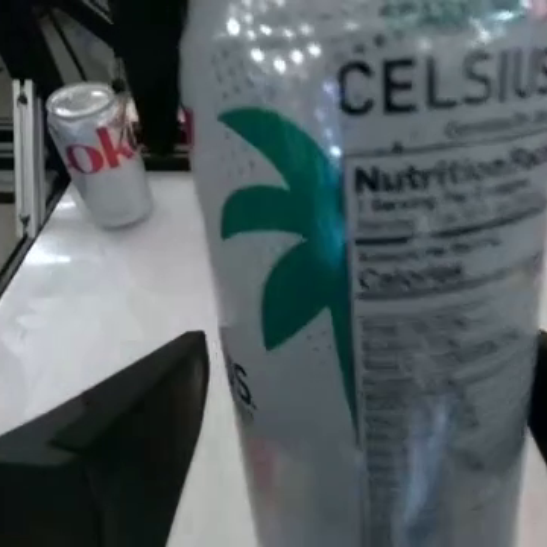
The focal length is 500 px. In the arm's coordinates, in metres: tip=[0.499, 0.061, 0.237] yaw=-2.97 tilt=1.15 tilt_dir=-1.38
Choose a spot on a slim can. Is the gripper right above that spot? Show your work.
Slim can: pixel (373, 104)
Spot straight below the gripper: (362, 356)
Offset right in the image ≈ 0.000 m
Offset up in the image ≈ -0.008 m (measured in the arm's xy plane; from this camera angle, the point appears above the landing spot)
Image right, in the arm's axes = (cos(yaw), sin(yaw)) = (cos(-2.97), sin(-2.97)) = (-0.985, -0.171)
Image up, in the arm's axes = (-sin(yaw), cos(yaw)) = (0.171, -0.985)
Move = offset right × image right + offset up × image up = 0.000 × (-0.985, -0.171) + (-0.008) × (0.171, -0.985) = (-0.001, 0.008) m
Target = tip + move = (0.499, 0.061) + (-0.001, 0.008) = (0.498, 0.069) m
Distance to move = √((-0.001)² + 0.008²) = 0.008 m
Lined up (within 0.02 m)? 0.008 < 0.02, so yes
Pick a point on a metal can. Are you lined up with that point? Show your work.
Metal can: pixel (90, 126)
Spot straight below the gripper: (362, 356)
Offset right in the image ≈ -0.204 m
Offset up in the image ≈ 0.316 m
Image right, in the arm's axes = (cos(yaw), sin(yaw)) = (cos(-2.97), sin(-2.97)) = (-0.985, -0.171)
Image up, in the arm's axes = (-sin(yaw), cos(yaw)) = (0.171, -0.985)
Move = offset right × image right + offset up × image up = -0.204 × (-0.985, -0.171) + 0.316 × (0.171, -0.985) = (0.255, -0.276) m
Target = tip + move = (0.499, 0.061) + (0.255, -0.276) = (0.754, -0.215) m
Distance to move = √(0.255² + (-0.276)²) = 0.376 m
Lined up (within 0.02 m)? 0.376 ≥ 0.02, so no
